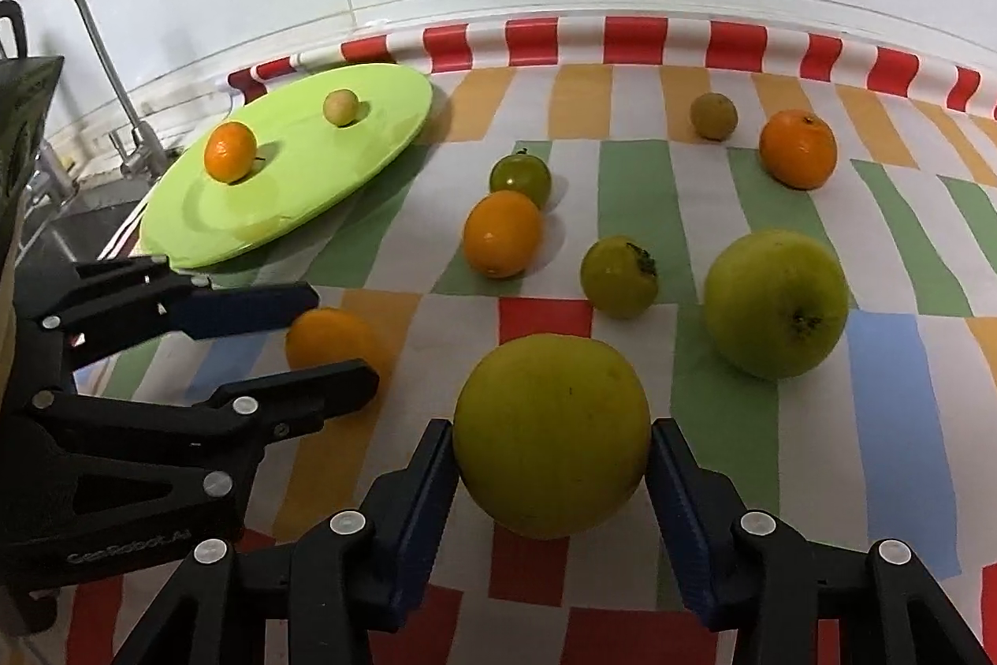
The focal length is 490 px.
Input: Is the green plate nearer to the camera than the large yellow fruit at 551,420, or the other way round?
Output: The large yellow fruit.
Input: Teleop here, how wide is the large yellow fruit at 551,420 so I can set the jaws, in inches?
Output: 1.7 in.
